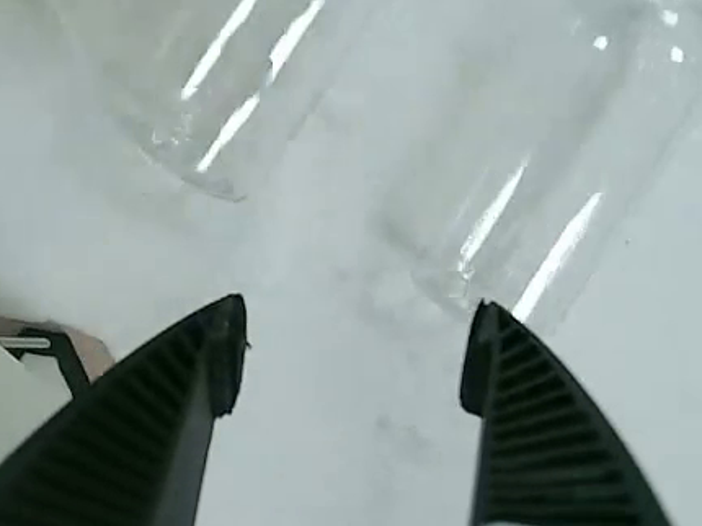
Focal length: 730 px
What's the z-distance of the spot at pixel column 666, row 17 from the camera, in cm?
22 centimetres
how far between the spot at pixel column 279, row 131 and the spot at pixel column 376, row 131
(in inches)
1 inch
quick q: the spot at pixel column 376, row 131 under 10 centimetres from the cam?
no
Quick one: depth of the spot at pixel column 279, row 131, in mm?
213 millimetres
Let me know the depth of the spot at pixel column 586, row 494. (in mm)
91 millimetres
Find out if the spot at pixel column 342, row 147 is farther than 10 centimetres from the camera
yes
